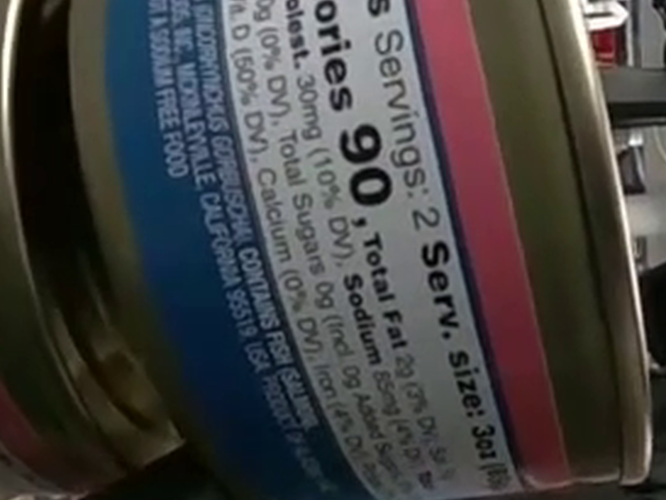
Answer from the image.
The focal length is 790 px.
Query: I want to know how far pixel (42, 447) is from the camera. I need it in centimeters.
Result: 9.0cm.
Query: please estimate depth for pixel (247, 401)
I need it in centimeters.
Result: It's 7.8cm away.
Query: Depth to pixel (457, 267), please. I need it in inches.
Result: It's 2.7in away.
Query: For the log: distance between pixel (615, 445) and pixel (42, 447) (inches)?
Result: Roughly 2.4in in a straight line.
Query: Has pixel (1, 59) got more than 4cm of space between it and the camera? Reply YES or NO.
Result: YES
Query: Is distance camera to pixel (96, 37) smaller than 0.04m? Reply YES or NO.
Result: NO
